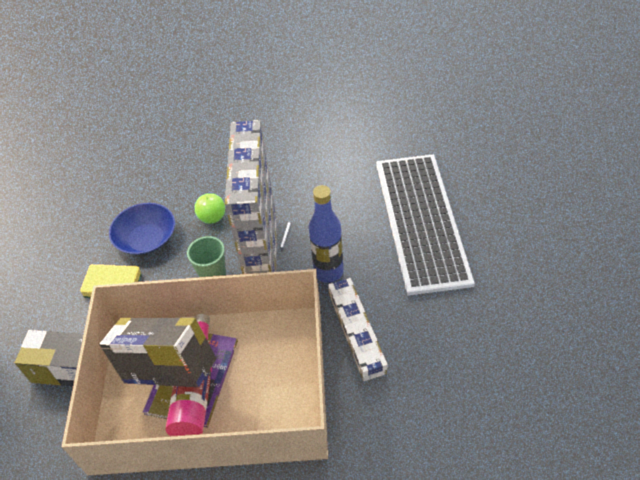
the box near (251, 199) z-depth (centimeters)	112
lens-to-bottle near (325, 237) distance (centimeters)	124
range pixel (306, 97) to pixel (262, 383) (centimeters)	78
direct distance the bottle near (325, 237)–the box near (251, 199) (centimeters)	19
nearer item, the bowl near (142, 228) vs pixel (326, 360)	pixel (326, 360)
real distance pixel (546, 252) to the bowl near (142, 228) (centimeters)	84
